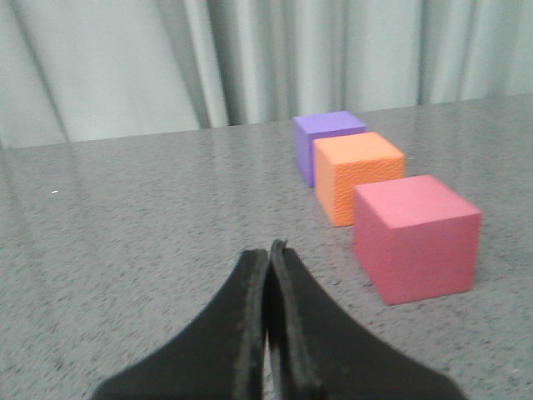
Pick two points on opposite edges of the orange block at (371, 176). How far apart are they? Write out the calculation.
Actual size ≈ 8.3 cm
Endpoints: (316, 184), (404, 172)
Apparent size = sqrt((404 - 316)^2 + (184 - 172)^2) = 89 px
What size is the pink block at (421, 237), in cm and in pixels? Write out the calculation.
Actual size ≈ 8.7 cm
Endpoints: (353, 248), (479, 229)
Apparent size = sqrt((479 - 353)^2 + (248 - 229)^2) = 127 px
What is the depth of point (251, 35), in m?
0.592
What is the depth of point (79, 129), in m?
0.617
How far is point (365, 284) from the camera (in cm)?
28.1
